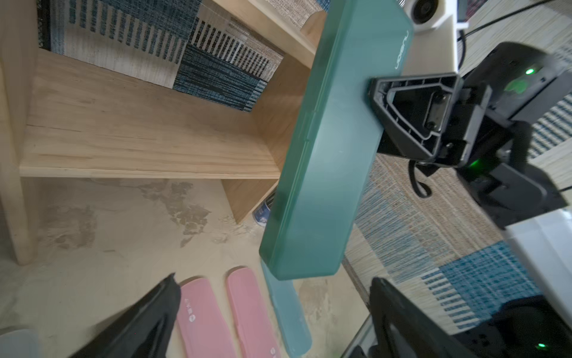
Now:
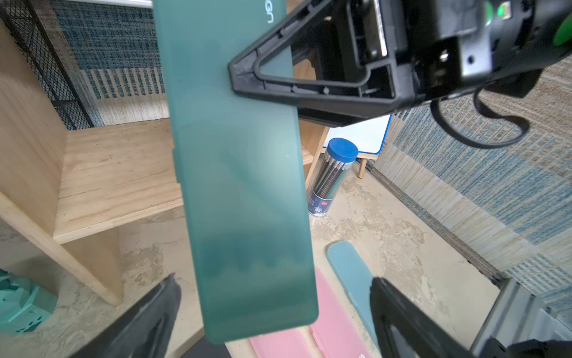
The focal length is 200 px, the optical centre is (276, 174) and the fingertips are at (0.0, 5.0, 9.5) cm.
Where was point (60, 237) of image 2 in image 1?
[26, 169]
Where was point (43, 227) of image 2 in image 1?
[17, 152]
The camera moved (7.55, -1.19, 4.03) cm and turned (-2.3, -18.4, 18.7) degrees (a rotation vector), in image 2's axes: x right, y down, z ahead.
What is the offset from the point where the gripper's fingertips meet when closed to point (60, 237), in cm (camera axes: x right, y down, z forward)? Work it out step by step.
Match in image 1: (26, 169)
Lens distortion: small
Without the rotation = (26, 169) rotated by (2.3, 18.4, -18.7) degrees = (153, 214)
Disparity in x = 153 - 60 = 93 px
Pixels from centre = 153 - 276 = -123 px
Depth = (focal length * move right - pixels from centre * move ahead) / disparity = (200 * 7.55 - (-123) * 4.03) / 93 = (1510 - (-495.69)) / 93 = 2005.69 / 93 = 21.6 cm
Right of the camera: about -23.4 cm
Down from the camera: about 6.5 cm
Offset = (right, down, depth) - fingertips = (-23.4, 6.5, 21.6) - (0.0, 5.0, 9.5) = (-23.4, 1.5, 12.1) cm
Would the fingertips close on that exact spot? no
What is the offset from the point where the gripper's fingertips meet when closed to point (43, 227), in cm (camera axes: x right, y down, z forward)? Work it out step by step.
Match in image 1: (17, 152)
Lens distortion: small
Without the rotation = (17, 152) rotated by (2.3, 18.4, -18.7) degrees = (145, 204)
Disparity in x = 145 - 43 = 102 px
Pixels from centre = 145 - 276 = -131 px
Depth = (focal length * move right - pixels from centre * move ahead) / disparity = (200 * 7.55 - (-131) * 4.03) / 102 = (1510 - (-527.93)) / 102 = 2037.93 / 102 = 20.0 cm
Right of the camera: about -23.4 cm
Down from the camera: about 5.1 cm
Offset = (right, down, depth) - fingertips = (-23.4, 5.1, 20.0) - (0.0, 5.0, 9.5) = (-23.4, 0.1, 10.5) cm
Would the fingertips close on that exact spot? no
